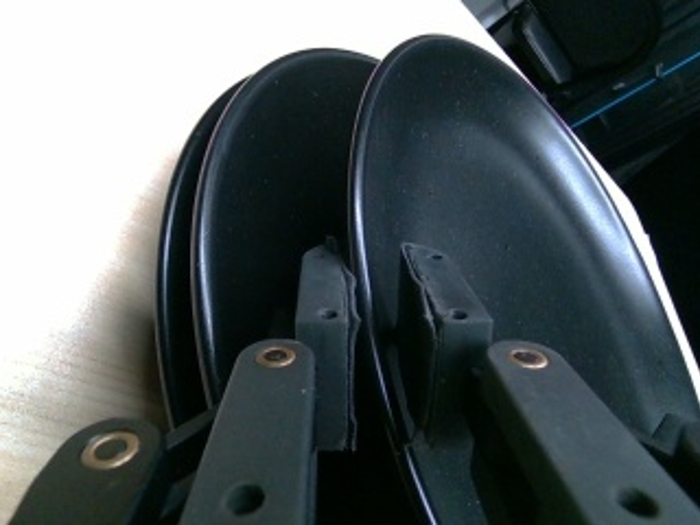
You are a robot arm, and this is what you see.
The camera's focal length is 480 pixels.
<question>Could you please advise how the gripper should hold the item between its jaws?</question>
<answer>Gently but firmly, by the rim</answer>
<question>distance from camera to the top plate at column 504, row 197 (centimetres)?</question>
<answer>21.2 centimetres</answer>
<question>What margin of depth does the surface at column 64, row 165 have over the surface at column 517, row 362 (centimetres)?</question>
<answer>4.9 centimetres</answer>
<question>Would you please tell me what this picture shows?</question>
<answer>Three glossy black plates lean close together on a pale surface, with dark gripper fingers positioned around the edge of the nearest one.</answer>
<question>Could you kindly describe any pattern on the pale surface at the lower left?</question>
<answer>It has faint, wood-like grain lines.</answer>
